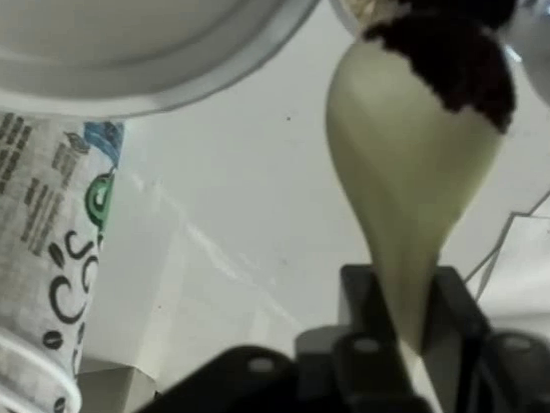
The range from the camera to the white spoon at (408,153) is 5.8 in.
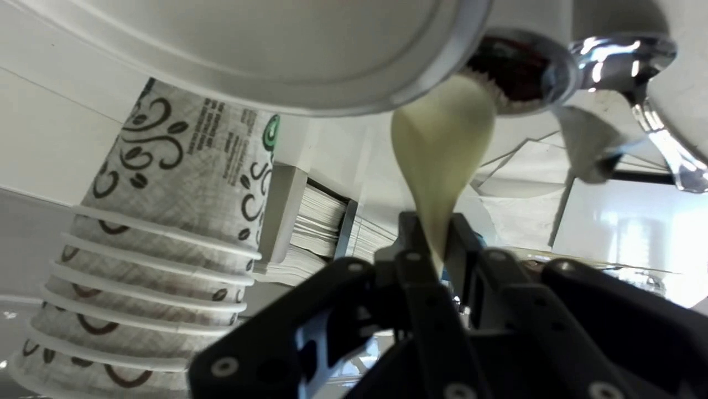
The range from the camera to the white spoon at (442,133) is 6.0 in.
